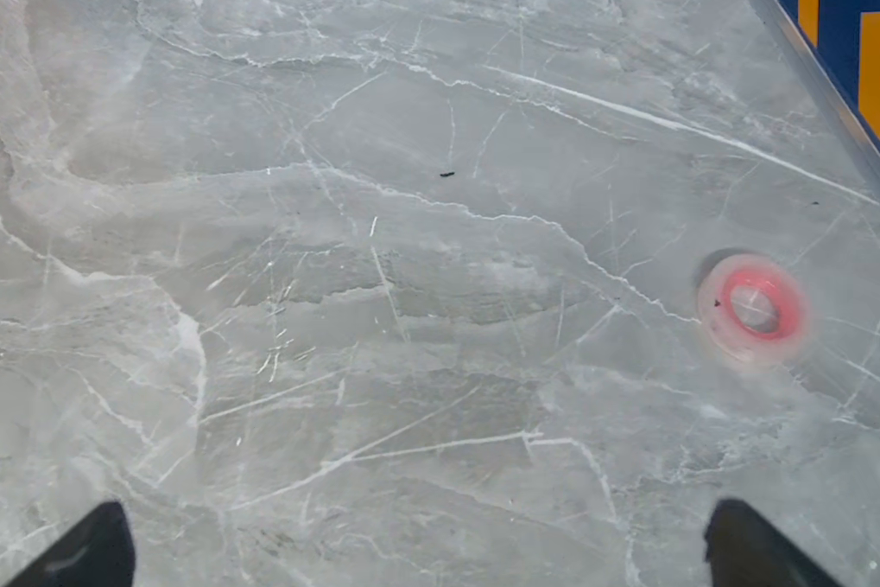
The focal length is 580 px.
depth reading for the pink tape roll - 0.290m
